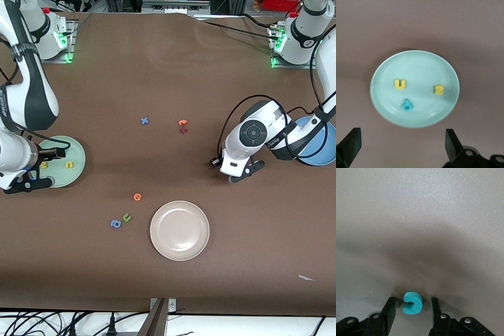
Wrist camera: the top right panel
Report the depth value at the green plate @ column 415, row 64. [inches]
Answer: 12.4
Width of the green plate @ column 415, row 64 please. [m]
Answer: 0.200
